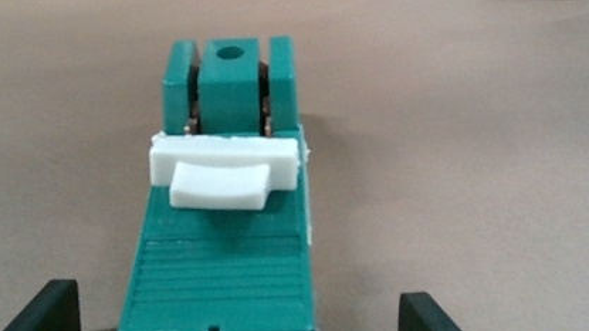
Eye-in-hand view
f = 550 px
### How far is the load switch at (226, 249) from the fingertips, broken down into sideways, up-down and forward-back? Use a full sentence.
The fingertips will meet the load switch at (226, 249) after a gripper-frame move of 0.1 cm to the left, 3.1 cm up and 2.9 cm back.

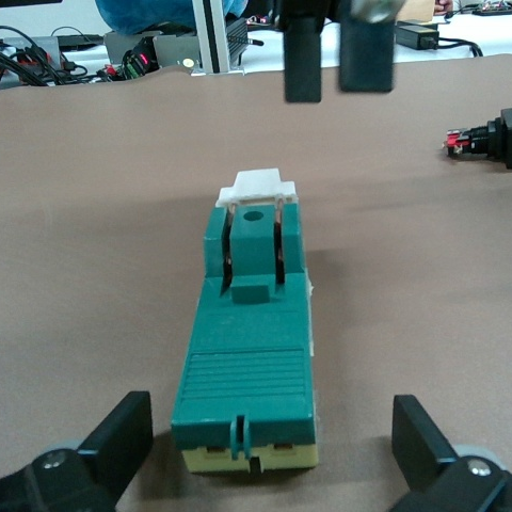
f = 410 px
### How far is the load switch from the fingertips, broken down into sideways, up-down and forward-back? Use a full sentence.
The fingertips will meet the load switch after a gripper-frame move of 0.5 cm to the left, 3.6 cm up and 1.8 cm back.

